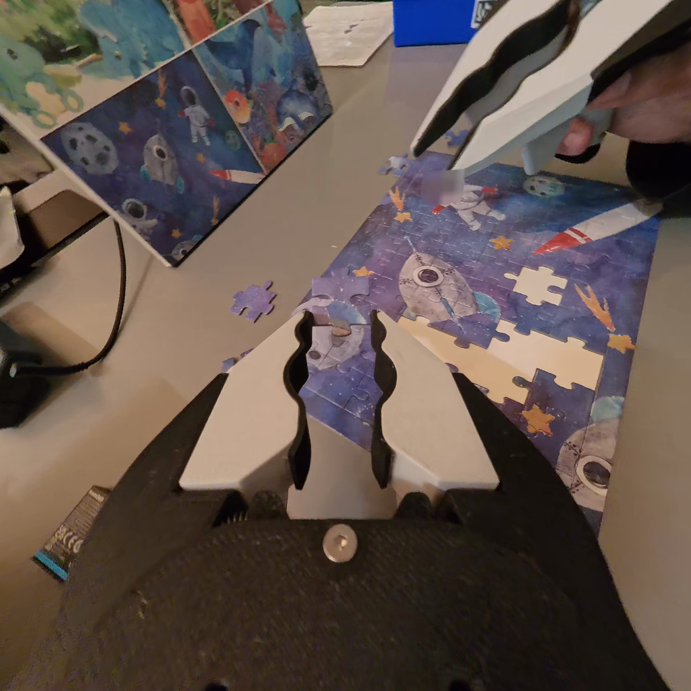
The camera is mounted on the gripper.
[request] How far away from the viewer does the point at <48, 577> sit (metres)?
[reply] 0.159 m
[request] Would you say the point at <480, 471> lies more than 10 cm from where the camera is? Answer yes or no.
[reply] no
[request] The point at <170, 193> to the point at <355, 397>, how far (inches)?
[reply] 9.4 in
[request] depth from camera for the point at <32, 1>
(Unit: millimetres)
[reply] 177 mm
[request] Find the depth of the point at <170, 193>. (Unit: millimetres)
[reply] 252 mm
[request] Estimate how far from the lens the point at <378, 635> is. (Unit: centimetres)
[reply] 4.1 cm
